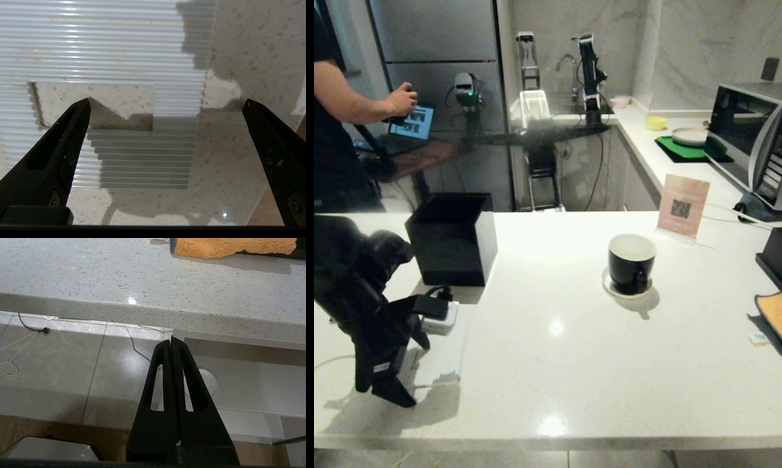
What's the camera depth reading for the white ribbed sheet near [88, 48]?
4.3 in.
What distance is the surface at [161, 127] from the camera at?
5.2 in.
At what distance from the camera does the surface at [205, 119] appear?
5.1 in.
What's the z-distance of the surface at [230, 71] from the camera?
4.6 in.
